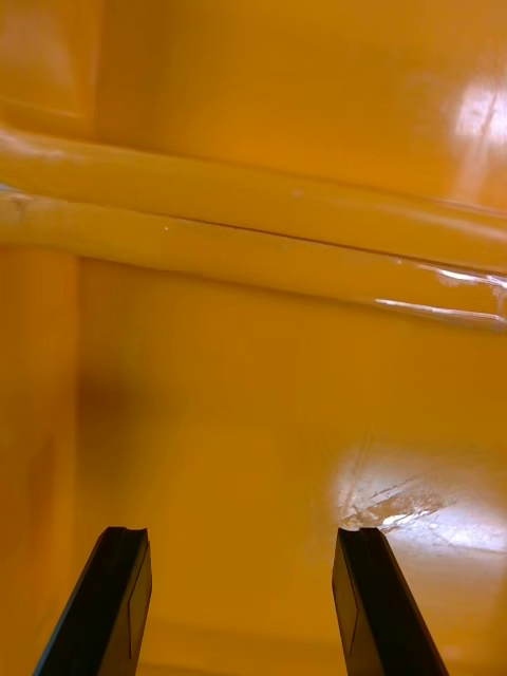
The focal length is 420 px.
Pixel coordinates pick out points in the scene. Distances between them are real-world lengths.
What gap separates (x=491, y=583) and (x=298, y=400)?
166 mm

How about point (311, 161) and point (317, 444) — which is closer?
point (311, 161)

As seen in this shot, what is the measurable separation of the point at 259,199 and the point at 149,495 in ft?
0.570

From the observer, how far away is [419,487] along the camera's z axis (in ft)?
0.718

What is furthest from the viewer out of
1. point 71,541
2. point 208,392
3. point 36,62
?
point 71,541

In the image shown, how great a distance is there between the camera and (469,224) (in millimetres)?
114

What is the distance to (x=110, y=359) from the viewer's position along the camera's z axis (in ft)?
0.650

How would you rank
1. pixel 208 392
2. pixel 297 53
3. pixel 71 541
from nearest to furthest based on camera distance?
pixel 297 53 → pixel 208 392 → pixel 71 541

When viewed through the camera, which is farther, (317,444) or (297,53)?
(317,444)

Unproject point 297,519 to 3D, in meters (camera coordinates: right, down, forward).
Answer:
(0.029, 0.099, 0.227)

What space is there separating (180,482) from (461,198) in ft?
0.621

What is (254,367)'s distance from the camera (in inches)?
7.80

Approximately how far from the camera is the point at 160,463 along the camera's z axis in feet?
0.709

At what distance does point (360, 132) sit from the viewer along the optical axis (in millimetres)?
165

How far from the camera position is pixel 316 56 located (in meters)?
0.157

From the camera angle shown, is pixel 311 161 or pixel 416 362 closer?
pixel 311 161

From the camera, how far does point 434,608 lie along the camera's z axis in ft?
0.808

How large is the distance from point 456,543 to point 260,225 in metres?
0.218

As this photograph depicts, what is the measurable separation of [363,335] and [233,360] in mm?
61

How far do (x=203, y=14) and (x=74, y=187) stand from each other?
0.312 ft

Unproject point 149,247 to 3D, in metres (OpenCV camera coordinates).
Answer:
(-0.027, -0.025, 0.117)

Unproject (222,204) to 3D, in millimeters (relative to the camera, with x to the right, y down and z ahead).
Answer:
(-6, -36, 113)

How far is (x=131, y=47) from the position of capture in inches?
6.19
